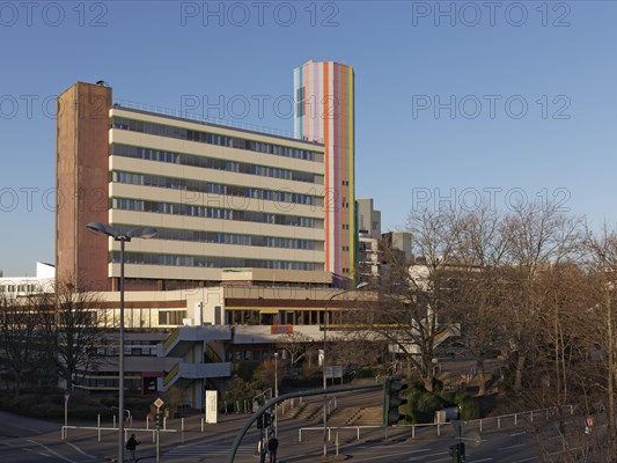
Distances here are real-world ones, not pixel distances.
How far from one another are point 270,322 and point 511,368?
25.3 metres

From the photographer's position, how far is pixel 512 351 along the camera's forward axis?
63.4m

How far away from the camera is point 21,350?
220 ft

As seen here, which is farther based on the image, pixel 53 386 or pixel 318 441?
pixel 53 386

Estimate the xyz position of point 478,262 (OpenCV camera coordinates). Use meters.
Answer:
(12.83, 2.32, 59.53)

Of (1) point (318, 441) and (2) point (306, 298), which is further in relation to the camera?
(2) point (306, 298)

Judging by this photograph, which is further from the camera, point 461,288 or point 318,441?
point 461,288

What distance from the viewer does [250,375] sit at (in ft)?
215

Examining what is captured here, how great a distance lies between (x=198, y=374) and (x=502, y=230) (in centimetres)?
2627

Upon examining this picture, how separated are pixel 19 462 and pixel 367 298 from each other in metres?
32.6

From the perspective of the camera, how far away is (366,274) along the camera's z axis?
189 ft

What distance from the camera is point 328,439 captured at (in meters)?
45.7

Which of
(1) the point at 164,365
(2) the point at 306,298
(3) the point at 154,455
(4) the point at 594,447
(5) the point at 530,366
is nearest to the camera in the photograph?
(4) the point at 594,447

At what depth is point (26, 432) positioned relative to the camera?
50.2 m

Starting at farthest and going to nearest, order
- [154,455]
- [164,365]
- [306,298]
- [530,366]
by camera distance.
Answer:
[306,298]
[164,365]
[530,366]
[154,455]

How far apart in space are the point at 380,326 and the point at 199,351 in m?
17.7

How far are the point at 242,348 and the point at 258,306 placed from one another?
475cm

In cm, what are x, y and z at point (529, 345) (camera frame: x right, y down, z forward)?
(1568, 809, 5608)

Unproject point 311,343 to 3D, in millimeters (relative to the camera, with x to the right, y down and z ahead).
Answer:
(340, 11014, 77519)

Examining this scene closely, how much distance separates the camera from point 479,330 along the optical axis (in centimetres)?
5379

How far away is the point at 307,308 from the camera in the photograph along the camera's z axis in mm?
79386

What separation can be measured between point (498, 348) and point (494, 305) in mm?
3676

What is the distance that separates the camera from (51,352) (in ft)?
202
